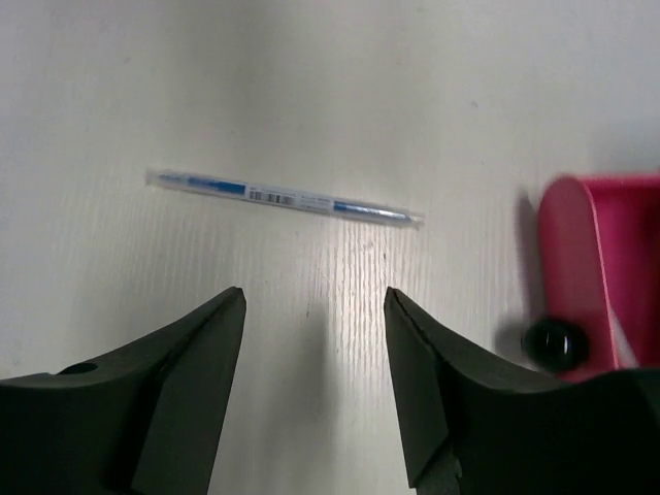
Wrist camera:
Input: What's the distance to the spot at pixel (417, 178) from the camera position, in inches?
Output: 9 in
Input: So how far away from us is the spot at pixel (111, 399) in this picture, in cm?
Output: 6 cm
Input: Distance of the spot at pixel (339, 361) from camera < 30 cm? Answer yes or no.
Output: yes
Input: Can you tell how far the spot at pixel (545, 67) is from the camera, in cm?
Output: 26 cm
